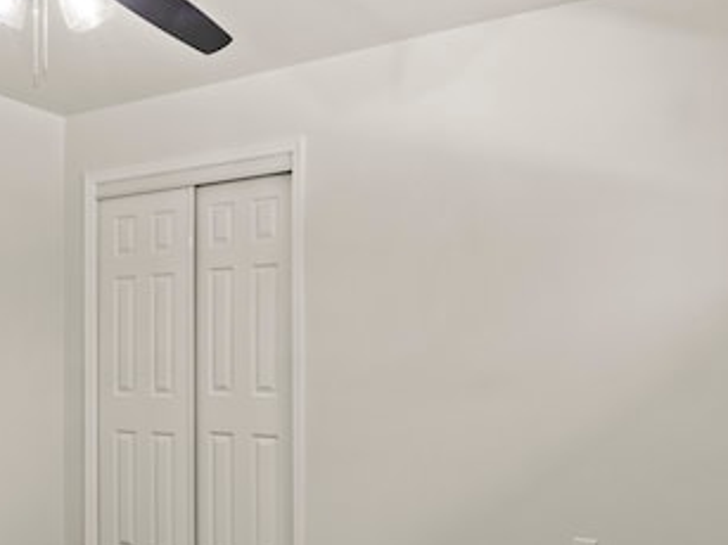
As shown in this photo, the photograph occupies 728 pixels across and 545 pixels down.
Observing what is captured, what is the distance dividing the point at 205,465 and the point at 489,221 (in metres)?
1.75

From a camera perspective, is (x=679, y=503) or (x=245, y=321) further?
(x=245, y=321)

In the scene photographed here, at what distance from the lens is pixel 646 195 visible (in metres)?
2.70

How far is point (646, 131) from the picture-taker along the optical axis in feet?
8.95

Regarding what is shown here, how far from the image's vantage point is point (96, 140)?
3.82m

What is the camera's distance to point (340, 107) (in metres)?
3.25

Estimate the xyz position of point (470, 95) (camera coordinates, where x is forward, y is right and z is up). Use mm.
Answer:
(3018, 401, 673)

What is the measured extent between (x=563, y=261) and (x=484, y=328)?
37 cm

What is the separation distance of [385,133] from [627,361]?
1.31 metres

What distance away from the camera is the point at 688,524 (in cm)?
252

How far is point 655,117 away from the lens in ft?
8.91

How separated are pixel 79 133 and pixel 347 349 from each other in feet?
6.34

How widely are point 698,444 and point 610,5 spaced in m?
1.56

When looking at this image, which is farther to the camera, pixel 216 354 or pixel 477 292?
pixel 216 354

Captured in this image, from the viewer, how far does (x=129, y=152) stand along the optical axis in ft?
12.2

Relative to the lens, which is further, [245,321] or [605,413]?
[245,321]

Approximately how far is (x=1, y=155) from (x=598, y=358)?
2885 millimetres

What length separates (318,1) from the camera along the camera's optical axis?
2.78 m

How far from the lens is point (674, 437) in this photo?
2577mm

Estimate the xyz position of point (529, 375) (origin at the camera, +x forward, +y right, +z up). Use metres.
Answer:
(2.80, 0.61, -0.39)

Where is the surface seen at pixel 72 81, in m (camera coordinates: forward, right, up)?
(3.43, -1.36, 0.88)
